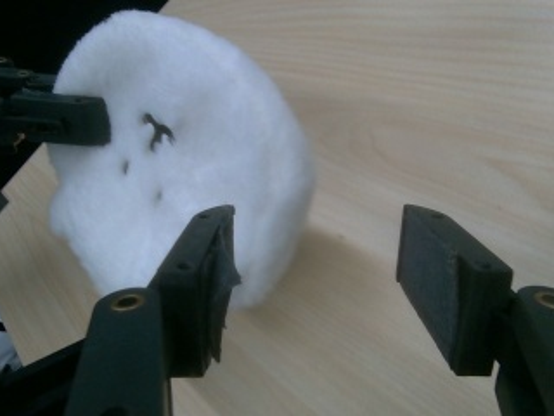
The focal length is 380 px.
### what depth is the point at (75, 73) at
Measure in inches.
7.4

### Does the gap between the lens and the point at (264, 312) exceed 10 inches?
no

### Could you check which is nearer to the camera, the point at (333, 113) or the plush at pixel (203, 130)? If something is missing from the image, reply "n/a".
plush at pixel (203, 130)

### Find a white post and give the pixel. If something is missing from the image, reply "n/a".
n/a

